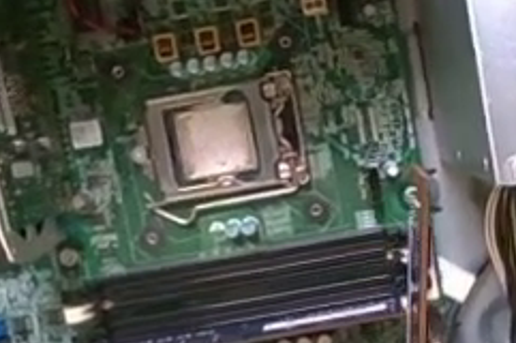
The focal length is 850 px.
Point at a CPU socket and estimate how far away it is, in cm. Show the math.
Pixel: (223, 142)
Endpoints: (149, 152), (300, 129)
Size in pixels = sqrt((300 - 149)^2 + (152 - 129)^2) = 153 px
Real size ≈ 6.7 cm
Distance from the camera = focal length * real size / size in pixels = 850 * 6.7 / 153 = 37.2 cm
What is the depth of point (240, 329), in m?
0.37
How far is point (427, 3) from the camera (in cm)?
33.0
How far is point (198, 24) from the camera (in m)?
0.37
